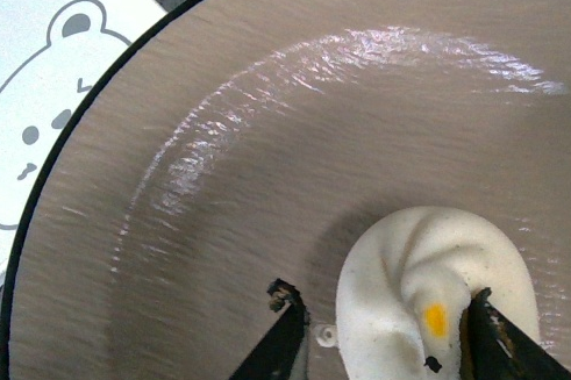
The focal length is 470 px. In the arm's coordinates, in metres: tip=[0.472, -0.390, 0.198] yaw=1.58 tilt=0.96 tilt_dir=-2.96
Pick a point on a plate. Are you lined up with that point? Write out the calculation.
Plate: pixel (355, 81)
Spot straight below the gripper: (380, 314)
Error right in the picture ≈ -0.010 m
Error up in the picture ≈ 0.084 m
Picture right, in the arm's axes = (cos(yaw), sin(yaw)) = (cos(1.58), sin(1.58)) = (-0.009, 1.000)
Picture up, in the arm's axes = (-sin(yaw), cos(yaw)) = (-1.000, -0.009)
Move = error right × picture right + error up × picture up = -0.010 × (-0.009, 1.000) + 0.084 × (-1.000, -0.009) = (-0.084, -0.011) m
Goal = tip + move = (0.472, -0.390) + (-0.084, -0.011) = (0.388, -0.401) m
Distance to move = √((-0.084)² + (-0.011)²) = 0.085 m
Lined up (within 0.02 m)? 0.085 ≥ 0.02, so no
